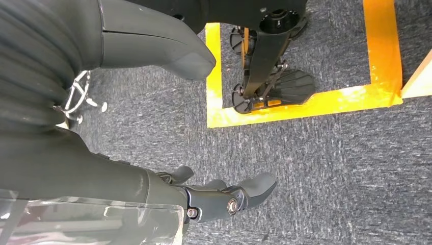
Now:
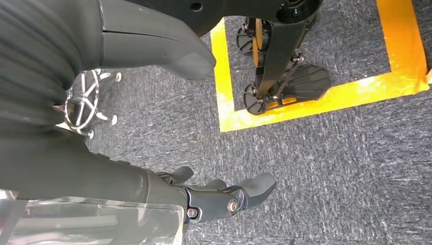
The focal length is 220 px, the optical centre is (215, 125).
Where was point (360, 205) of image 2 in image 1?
[331, 207]
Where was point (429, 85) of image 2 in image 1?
[403, 100]
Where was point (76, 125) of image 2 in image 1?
[65, 109]
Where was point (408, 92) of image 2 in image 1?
[383, 104]
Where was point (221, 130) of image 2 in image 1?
[208, 126]
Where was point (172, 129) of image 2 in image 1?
[161, 121]
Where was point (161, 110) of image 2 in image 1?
[152, 101]
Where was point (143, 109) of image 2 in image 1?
[134, 99]
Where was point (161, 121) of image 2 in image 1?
[151, 112]
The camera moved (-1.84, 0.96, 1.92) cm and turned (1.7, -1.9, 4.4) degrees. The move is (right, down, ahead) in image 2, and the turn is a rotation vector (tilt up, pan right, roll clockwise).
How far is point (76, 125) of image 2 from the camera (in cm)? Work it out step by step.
In image 1: (65, 109)
Lens distortion: small
With the camera's turn undone = (65, 109) rotated by (-1.7, 1.9, -4.4) degrees = (75, 127)
Parallax in y = 127 - 125 = 2 px, too small to triangulate
Depth by eye ≈ 127.9 cm
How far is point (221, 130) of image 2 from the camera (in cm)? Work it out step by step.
In image 1: (208, 126)
Lens distortion: small
With the camera's turn undone = (208, 126) rotated by (-1.7, 1.9, -4.4) degrees = (216, 133)
Parallax in x = 216 - 221 = -5 px, too small to triangulate
Depth by eye ≈ 77.0 cm
